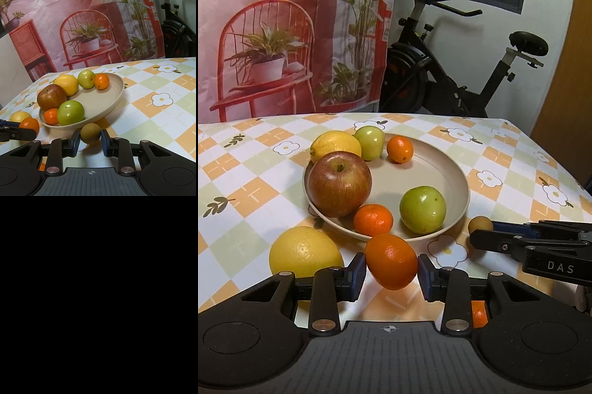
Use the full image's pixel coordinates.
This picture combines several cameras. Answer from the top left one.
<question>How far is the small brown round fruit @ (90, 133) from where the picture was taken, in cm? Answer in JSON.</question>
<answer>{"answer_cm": 14.0}</answer>
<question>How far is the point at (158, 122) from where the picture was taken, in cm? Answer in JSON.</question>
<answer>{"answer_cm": 16.7}</answer>
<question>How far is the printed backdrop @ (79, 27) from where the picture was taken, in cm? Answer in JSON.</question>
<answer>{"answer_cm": 81.8}</answer>
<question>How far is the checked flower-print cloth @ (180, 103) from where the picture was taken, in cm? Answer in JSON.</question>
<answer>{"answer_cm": 18.0}</answer>
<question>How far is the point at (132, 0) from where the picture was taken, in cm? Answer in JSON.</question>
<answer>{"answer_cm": 81.0}</answer>
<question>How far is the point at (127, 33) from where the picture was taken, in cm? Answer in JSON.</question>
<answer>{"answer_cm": 93.9}</answer>
